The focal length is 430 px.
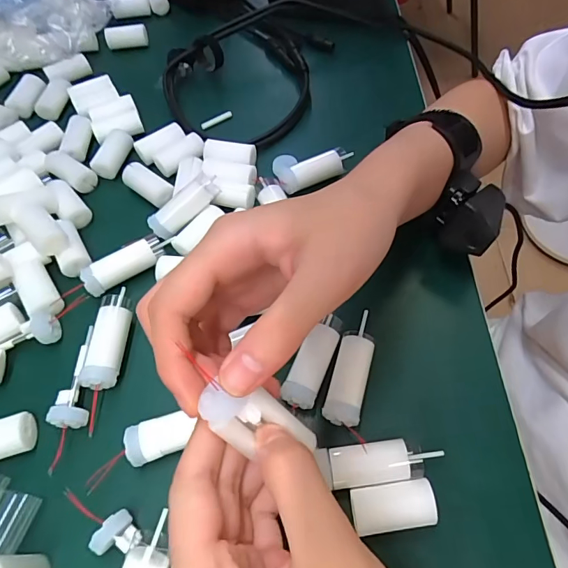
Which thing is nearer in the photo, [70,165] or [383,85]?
[70,165]

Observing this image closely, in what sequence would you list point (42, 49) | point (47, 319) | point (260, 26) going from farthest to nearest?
point (260, 26) > point (42, 49) > point (47, 319)

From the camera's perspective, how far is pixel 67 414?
0.818 feet

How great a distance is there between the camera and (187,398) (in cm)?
16.7

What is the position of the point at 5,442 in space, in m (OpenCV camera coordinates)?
(-0.151, 0.086, 0.249)

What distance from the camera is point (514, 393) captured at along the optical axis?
390 mm

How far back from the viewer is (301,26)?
44.4 cm

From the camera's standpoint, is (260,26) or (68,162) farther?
(260,26)

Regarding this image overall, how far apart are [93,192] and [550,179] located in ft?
1.183

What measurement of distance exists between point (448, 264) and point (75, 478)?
26.0cm

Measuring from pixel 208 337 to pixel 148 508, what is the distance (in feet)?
0.320

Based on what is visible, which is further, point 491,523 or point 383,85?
point 383,85

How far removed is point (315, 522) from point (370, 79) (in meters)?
0.448

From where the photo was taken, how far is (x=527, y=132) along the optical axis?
0.298 m

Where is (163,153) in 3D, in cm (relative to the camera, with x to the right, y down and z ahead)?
(-9.8, -10.8, 35.8)

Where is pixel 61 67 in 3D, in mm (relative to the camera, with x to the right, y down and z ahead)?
(-214, -211, 425)

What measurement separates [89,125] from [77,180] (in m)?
0.059

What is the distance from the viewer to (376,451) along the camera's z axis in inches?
9.02

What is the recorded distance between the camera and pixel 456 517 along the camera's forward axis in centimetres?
22.9

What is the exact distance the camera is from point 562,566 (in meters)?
0.341

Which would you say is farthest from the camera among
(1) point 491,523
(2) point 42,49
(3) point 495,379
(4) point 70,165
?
(2) point 42,49

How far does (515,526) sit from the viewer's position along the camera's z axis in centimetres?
22.4

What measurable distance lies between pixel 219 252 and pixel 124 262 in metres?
0.157
